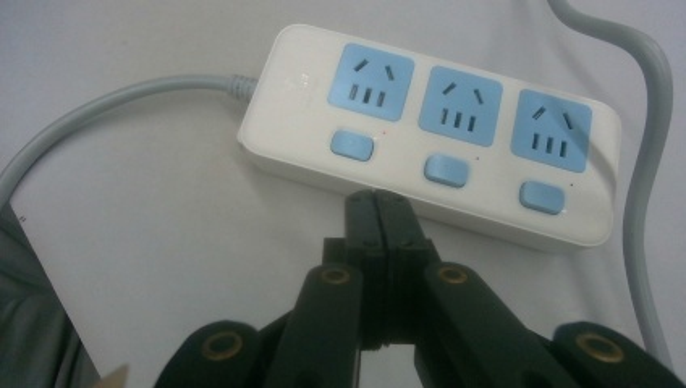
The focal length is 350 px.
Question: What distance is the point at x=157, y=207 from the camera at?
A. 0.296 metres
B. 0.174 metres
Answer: B.

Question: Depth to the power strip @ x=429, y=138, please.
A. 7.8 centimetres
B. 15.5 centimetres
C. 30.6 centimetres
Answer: B.

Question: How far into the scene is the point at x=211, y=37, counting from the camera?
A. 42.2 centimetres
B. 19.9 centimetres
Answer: B.

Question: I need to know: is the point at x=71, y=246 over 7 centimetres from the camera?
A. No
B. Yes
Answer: B.

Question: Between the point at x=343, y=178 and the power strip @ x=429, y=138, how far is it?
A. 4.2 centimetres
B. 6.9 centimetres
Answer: A.

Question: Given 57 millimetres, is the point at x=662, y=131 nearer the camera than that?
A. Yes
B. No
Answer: B.

